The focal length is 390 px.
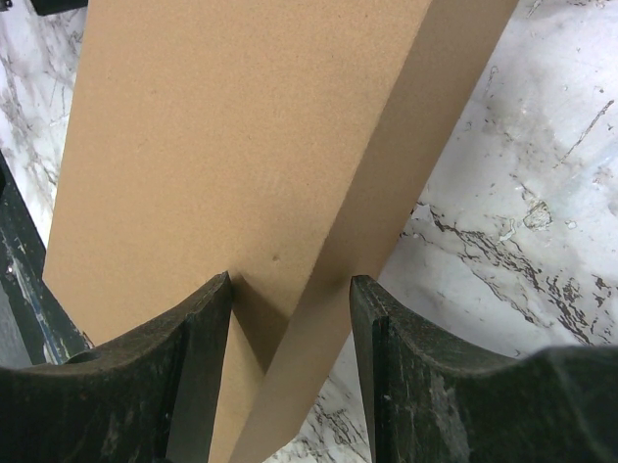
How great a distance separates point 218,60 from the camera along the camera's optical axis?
143 millimetres

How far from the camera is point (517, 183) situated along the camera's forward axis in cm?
14.3

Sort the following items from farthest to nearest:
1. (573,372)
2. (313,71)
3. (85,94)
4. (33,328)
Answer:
(33,328) > (85,94) > (313,71) > (573,372)

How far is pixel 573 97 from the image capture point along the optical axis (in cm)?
13.2

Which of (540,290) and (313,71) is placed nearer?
(313,71)

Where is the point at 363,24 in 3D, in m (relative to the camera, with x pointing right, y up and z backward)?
(0.016, 0.059, -0.109)

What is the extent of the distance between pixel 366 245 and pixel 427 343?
0.228ft

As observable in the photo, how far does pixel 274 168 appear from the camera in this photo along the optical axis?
0.433ft

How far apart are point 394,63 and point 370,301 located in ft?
0.22

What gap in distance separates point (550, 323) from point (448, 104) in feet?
0.29

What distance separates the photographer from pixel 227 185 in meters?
0.15

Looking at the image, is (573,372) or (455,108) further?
(455,108)

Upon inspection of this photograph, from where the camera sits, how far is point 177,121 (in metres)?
0.16

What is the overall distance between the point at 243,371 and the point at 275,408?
3.2 centimetres

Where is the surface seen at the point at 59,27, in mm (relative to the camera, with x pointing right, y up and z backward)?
(-227, 185, -347)

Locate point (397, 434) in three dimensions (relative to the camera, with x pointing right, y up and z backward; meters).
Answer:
(0.018, -0.041, -0.078)

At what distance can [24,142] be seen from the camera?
0.41 meters

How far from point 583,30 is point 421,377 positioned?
13.5 cm

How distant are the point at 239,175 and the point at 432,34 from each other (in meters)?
0.08

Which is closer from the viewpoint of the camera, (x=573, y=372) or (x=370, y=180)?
(x=573, y=372)

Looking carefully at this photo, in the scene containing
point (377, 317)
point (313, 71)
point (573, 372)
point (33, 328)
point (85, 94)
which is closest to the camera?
point (573, 372)

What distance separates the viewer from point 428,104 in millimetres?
125

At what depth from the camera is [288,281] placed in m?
0.13
